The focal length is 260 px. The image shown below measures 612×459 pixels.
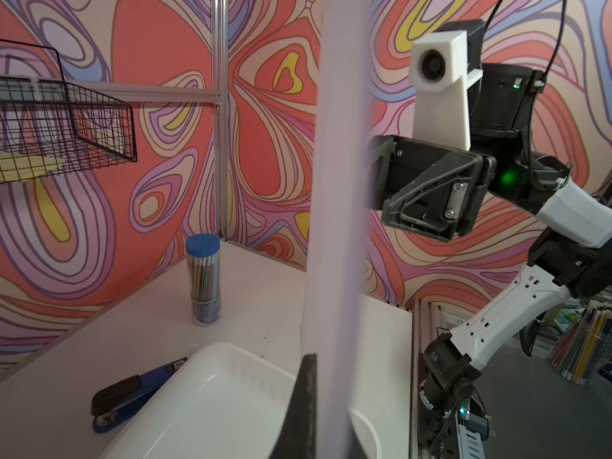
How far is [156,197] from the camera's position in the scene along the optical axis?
718mm

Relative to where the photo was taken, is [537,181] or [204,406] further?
[204,406]

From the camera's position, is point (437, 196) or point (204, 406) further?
point (204, 406)

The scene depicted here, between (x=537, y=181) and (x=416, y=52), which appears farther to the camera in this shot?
(x=537, y=181)

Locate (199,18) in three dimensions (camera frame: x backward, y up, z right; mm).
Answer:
(-670, 515, -278)

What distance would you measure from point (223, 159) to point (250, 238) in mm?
279

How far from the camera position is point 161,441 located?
0.421 meters

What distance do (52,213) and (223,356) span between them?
424 millimetres

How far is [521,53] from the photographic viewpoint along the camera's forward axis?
19.80 inches

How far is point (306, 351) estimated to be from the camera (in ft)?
0.329

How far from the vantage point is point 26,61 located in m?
0.418

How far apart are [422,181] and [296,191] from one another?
655 millimetres

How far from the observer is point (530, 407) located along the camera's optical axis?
0.542 m

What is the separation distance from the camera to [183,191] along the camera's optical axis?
2.625 ft

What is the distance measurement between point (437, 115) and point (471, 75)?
3.3cm

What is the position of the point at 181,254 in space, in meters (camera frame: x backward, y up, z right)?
(-0.866, -0.076, -0.413)

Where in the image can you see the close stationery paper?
(336, 199)

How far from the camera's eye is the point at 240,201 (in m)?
0.929
